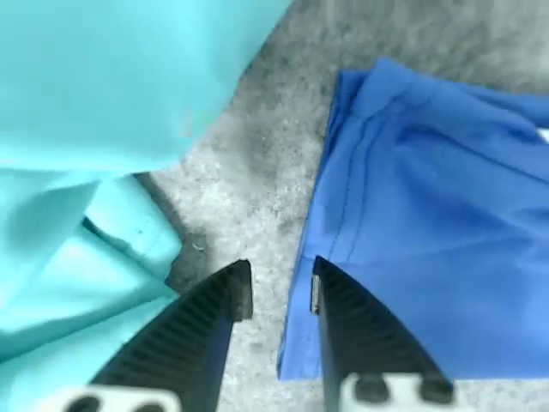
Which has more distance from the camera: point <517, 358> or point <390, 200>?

Point <517, 358>.

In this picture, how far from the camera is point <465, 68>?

12.3 cm.

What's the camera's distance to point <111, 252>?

13.4 cm.

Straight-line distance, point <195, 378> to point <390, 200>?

9.5 cm.

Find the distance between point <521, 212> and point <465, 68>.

6.1 cm.

